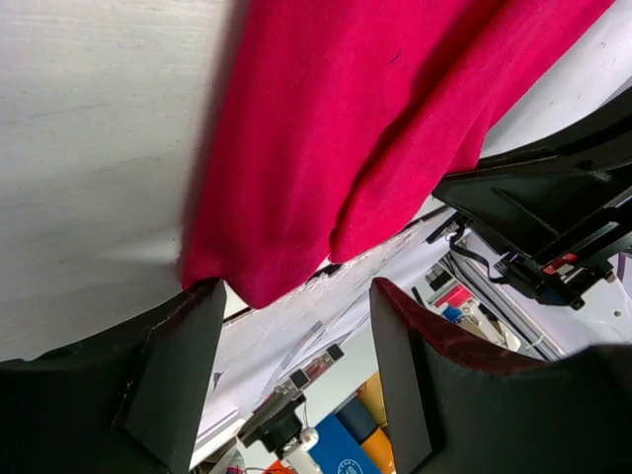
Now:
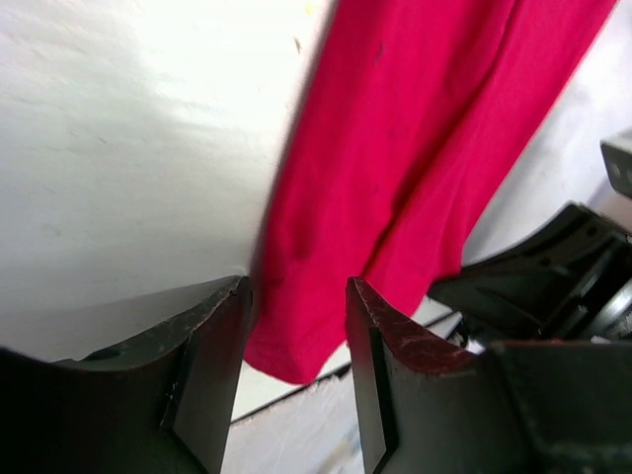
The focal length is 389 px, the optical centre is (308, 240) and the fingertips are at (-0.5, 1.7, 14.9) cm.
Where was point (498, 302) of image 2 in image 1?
[512, 206]
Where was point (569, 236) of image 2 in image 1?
[625, 133]
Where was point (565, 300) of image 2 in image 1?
[595, 212]
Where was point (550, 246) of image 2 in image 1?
[597, 143]
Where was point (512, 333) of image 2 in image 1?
[518, 240]
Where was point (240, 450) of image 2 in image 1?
[221, 348]
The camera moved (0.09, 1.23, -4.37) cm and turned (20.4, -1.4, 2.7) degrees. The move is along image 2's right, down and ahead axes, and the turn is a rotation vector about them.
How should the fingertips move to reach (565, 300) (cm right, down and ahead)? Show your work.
In image 1: (595, 212)
Lens distortion: small
With the camera's turn undone = (595, 212) rotated by (-20.4, 1.4, -2.7) degrees = (621, 340)
Shift in x = 621 - 565 = 56 px
Pixels from centre = 621 - 308 = 313 px
Depth = (focal length * move right - pixels from centre * move ahead) / shift = (389 * 0.09 - 313 * (-4.37)) / 56 = (35.01 - (-1367.81)) / 56 = 1402.82 / 56 = 25.1 cm
Right of the camera ~ 16.8 cm
Down from the camera ~ 3.9 cm
Offset = (right, down, depth) - fingertips = (16.8, 3.9, 25.1) - (-0.5, 1.7, 14.9) = (17.3, 2.2, 10.2) cm
Between the fingers? no
